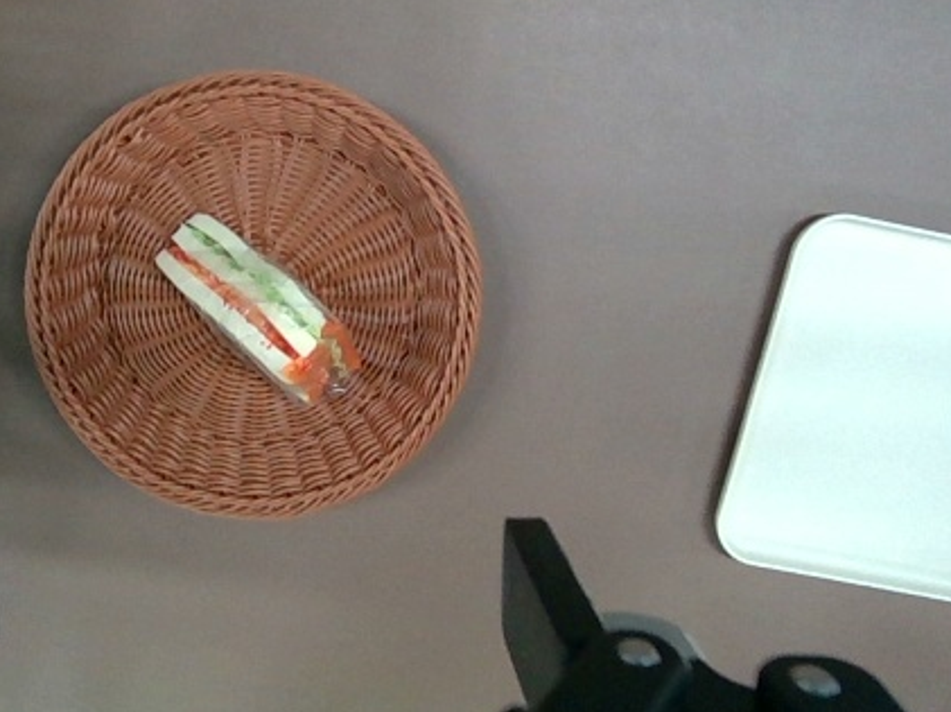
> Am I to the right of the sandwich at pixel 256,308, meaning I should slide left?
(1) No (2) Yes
2
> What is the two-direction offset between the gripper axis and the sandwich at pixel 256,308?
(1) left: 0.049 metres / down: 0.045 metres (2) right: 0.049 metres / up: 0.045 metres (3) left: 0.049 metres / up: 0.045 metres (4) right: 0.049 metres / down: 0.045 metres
1
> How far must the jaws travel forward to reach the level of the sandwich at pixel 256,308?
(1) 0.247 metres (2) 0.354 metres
2
